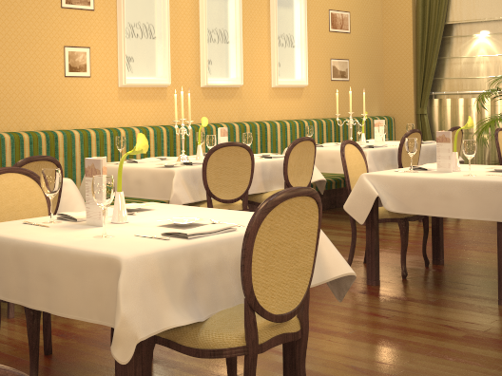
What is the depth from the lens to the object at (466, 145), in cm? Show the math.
Edge pixels: (469, 115), (468, 169)
Real span across the view ≈ 36.4 cm
Apparent span = √((469 − 468)² + (169 − 115)²) = 54 px
Focal length ≈ 840 px
Depth = focal length × real span / apparent span = 840 × 36.4 / 54 = 566.2 cm
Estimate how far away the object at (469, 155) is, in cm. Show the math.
Edge pixels: (470, 135), (470, 174)
Real span across the view ≈ 25.4 cm
Apparent span = 174 − 135 = 39 px
Depth = focal length × real span / apparent span = 840 × 25.4 / 39 = 547.1 cm
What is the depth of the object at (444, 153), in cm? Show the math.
Edge pixels: (444, 130), (445, 171)
Real span across the view ≈ 27.9 cm
Apparent span = √((445 − 444)² + (171 − 130)²) = 41 px
Depth = focal length × real span / apparent span = 840 × 27.9 / 41 = 571.6 cm
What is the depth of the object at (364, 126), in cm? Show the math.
Edge pixels: (365, 110), (364, 143)
Real span across the view ≈ 37.0 cm
Apparent span = √((365 − 364)² + (143 − 110)²) = 33 px
Depth = focal length × real span / apparent span = 840 × 37.0 / 33 = 941.8 cm
